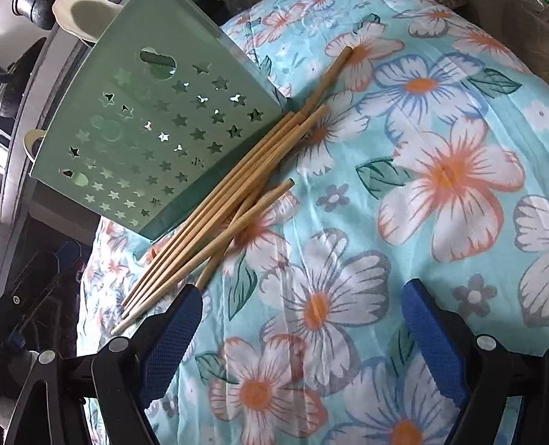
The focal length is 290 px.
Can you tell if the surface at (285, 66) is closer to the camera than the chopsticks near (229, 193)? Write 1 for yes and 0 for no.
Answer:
0
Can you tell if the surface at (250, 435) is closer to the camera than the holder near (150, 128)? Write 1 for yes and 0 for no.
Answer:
1
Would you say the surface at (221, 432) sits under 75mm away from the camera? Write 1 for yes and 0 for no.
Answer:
0
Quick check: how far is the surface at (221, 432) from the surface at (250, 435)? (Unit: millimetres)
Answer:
22
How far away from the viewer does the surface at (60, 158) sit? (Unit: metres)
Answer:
0.168
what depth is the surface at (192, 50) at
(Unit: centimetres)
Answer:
13.3
